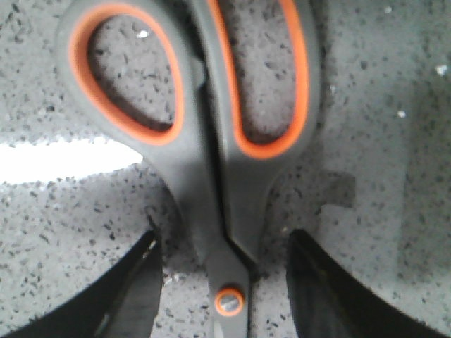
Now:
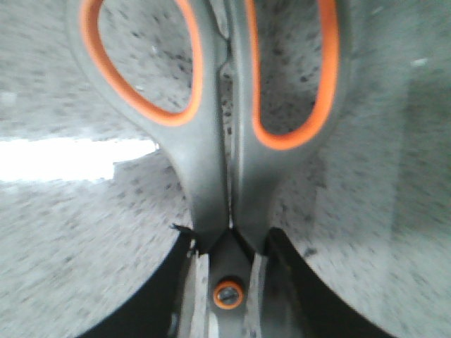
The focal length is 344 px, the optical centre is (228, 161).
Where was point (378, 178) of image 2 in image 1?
[401, 210]
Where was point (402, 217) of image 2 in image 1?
[431, 254]
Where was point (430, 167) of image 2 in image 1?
out of view
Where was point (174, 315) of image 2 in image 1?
on the gripper
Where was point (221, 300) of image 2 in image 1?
moved
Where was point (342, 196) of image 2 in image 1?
[360, 233]
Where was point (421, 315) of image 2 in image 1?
out of view
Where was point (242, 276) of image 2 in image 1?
moved
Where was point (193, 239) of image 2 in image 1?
on the gripper
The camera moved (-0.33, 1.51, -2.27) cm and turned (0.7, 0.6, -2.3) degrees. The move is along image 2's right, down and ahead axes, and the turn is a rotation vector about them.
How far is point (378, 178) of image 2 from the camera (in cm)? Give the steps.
Match in image 1: (401, 210)
Lens distortion: small
Without the rotation = (401, 210) rotated by (-0.7, -0.6, 2.3) degrees = (395, 221)
Disparity in y = 221 - 178 = 43 px
Pixels from centre = 221 - 161 = 60 px
Depth = (focal length · move down - pixels from centre · move ahead) / disparity = (344 · 1.51 - 60 · (-2.27)) / 43 = (519.44 - (-136.2)) / 43 = 655.64 / 43 = 15.2 cm
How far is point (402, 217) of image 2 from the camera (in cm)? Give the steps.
Match in image 1: (431, 254)
Lens distortion: small
Without the rotation = (431, 254) rotated by (-0.7, -0.6, 2.3) degrees = (423, 266)
Disparity in y = 266 - 217 = 49 px
Pixels from centre = 266 - 161 = 105 px
Depth = (focal length · move down - pixels from centre · move ahead) / disparity = (344 · 1.51 - 105 · (-2.27)) / 49 = (519.44 - (-238.35)) / 49 = 757.79 / 49 = 15.5 cm
